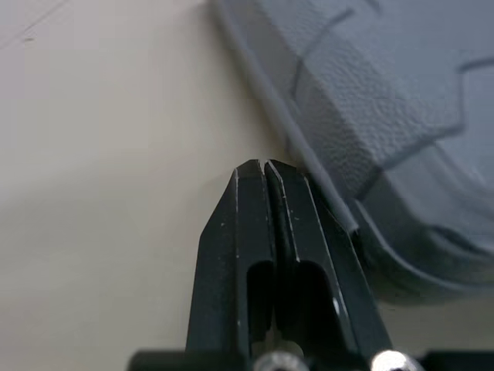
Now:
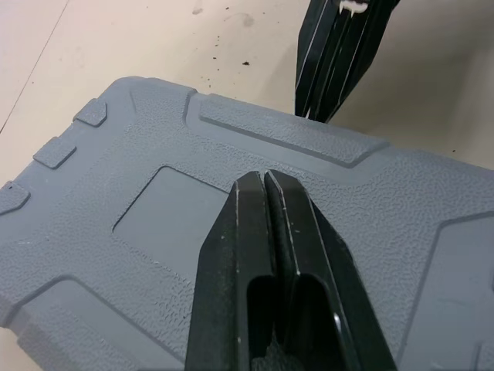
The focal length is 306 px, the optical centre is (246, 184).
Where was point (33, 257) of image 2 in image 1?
out of view
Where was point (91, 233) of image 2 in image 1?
out of view
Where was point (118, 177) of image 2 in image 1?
out of view
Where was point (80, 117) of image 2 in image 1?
out of view
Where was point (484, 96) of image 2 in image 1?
out of view
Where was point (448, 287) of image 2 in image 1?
out of view
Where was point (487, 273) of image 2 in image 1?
out of view
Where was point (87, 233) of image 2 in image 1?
out of view
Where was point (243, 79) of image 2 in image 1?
out of view
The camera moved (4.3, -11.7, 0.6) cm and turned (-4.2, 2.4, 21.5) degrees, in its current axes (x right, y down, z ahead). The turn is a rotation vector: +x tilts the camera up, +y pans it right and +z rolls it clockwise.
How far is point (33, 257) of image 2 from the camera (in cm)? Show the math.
In image 1: out of view, so can't triangulate
Estimated depth: about 10.7 cm
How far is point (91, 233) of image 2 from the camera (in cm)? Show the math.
In image 1: out of view, so can't triangulate
Estimated depth: about 10.8 cm
